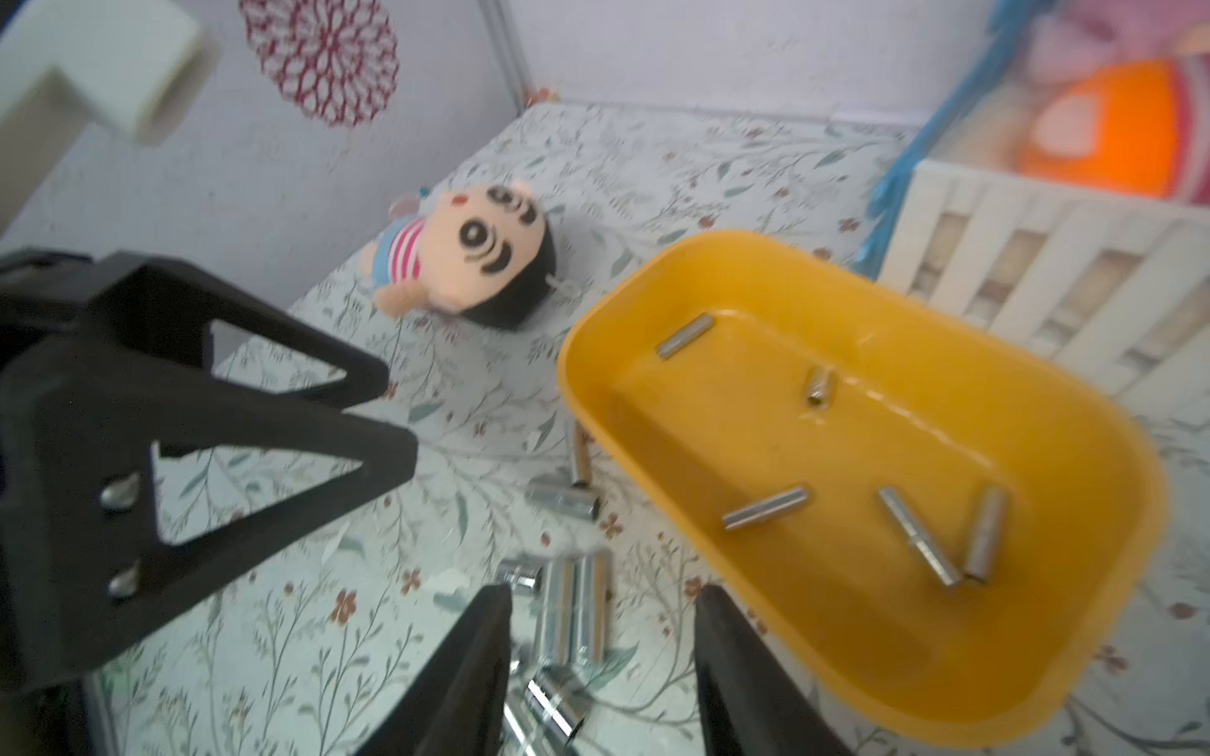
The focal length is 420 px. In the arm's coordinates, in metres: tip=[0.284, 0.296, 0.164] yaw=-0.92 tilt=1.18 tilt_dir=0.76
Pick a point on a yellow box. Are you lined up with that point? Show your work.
Yellow box: at (951, 413)
Where the gripper would land if lowered straight down: (678, 689)
Offset right in the picture: about 0.162 m
Offset up in the picture: about 0.110 m
Picture right, in the arm's axes = (cos(yaw), sin(yaw)) = (cos(-0.92), sin(-0.92)) = (0.606, -0.796)
Picture up, in the arm's axes = (-sin(yaw), cos(yaw)) = (0.796, 0.606)
Move = offset right * picture right + offset up * picture up = 0.162 * (0.606, -0.796) + 0.110 * (0.796, 0.606) = (0.186, -0.062) m
Target = tip + move = (0.284, 0.296) + (0.186, -0.062) = (0.470, 0.234) m
Distance to move = sqrt(0.186^2 + (-0.062)^2) = 0.196 m
Lined up (within 0.02 m)? 0.196 >= 0.02, so no
